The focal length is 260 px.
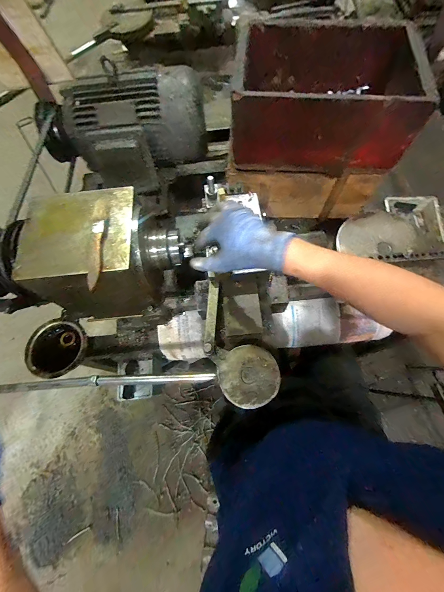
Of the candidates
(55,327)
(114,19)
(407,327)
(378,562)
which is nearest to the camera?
(378,562)

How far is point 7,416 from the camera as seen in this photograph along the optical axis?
4.044 ft

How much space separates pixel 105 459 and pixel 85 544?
33.1 cm

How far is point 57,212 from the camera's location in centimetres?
42.0

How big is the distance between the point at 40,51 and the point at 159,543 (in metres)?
1.663

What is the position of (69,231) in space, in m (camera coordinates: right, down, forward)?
(-0.235, -0.099, 0.405)

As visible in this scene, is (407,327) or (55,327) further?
(55,327)

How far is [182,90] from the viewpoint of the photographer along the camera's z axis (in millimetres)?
543

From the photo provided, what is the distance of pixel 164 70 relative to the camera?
550 mm

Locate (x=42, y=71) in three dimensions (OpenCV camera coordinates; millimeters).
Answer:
(-468, -586, 684)

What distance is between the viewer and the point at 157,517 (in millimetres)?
1098

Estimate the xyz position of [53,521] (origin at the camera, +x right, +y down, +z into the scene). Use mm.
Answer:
(-719, 962, 1116)

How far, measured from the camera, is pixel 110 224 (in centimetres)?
40.3

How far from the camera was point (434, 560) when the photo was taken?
0.154 m

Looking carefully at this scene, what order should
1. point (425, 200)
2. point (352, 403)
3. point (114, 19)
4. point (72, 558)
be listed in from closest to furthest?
point (352, 403) < point (425, 200) < point (114, 19) < point (72, 558)

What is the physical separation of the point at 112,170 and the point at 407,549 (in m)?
0.703

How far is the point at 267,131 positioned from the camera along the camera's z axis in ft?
1.972

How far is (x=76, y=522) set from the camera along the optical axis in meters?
1.153

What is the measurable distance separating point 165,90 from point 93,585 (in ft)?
5.521

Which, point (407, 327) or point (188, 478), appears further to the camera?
point (188, 478)

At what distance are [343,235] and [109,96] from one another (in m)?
0.571

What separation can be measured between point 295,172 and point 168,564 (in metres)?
1.455

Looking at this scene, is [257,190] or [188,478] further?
[188,478]
